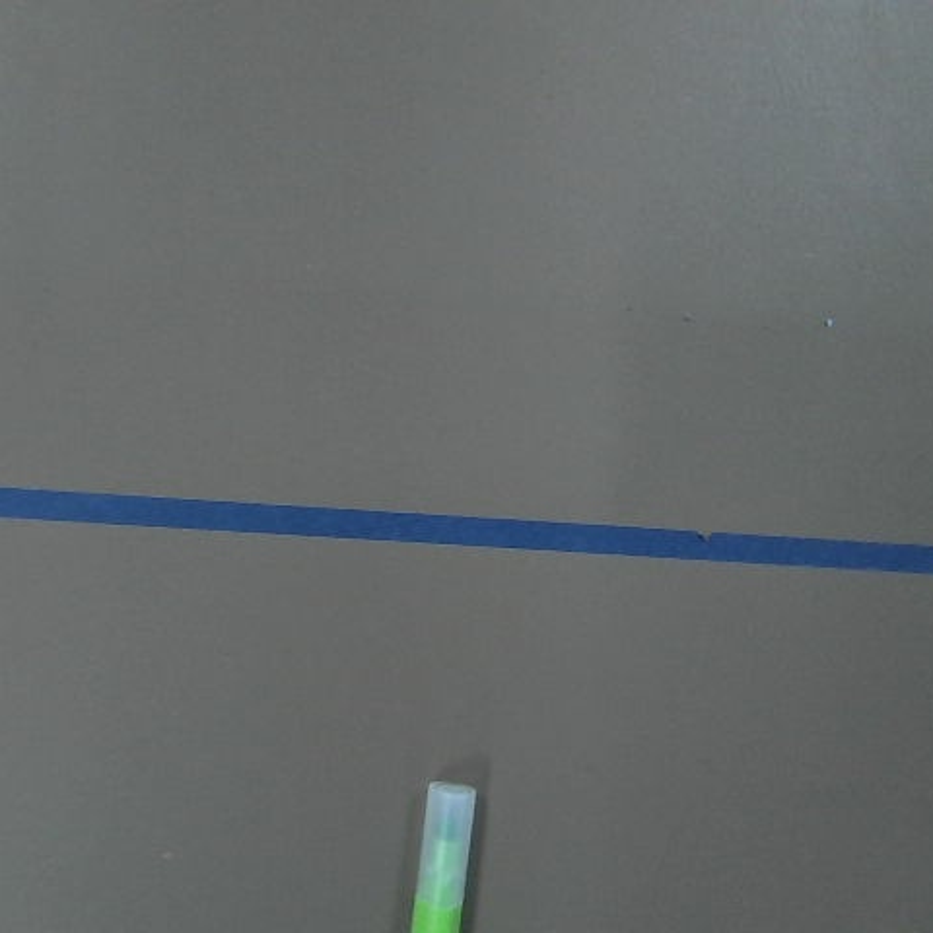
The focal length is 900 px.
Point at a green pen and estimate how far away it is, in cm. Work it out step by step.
Pixel: (449, 801)
Edges: (420, 856), (468, 862)
Apparent size = √((468 - 420)² + (862 - 856)²) = 48 px
Real size ≈ 1.6 cm
Depth = focal length × real size / apparent size = 900 × 1.6 / 48 = 30.0 cm
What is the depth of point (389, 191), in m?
0.320
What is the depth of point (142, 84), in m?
0.318
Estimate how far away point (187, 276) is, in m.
0.315
